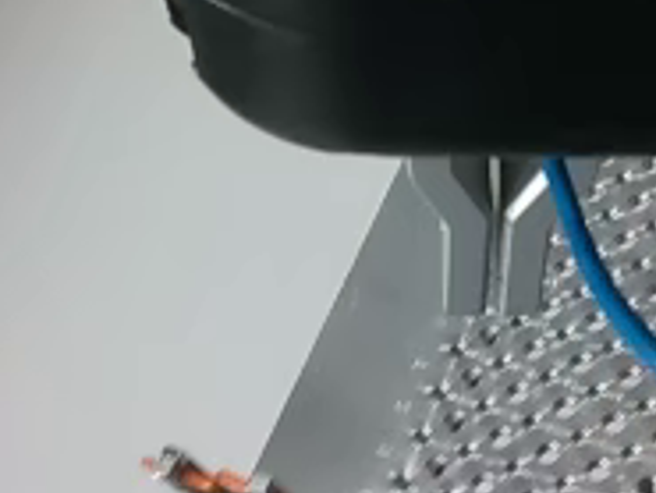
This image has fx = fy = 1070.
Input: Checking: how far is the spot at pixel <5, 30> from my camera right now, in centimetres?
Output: 163.3 centimetres
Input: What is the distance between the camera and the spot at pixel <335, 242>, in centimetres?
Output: 126.9 centimetres
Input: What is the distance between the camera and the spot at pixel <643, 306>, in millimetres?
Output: 433 millimetres
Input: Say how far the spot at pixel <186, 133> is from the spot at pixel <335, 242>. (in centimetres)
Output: 29.0 centimetres
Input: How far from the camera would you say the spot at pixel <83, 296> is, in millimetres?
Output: 1341 millimetres
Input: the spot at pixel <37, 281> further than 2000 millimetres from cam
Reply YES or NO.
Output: NO
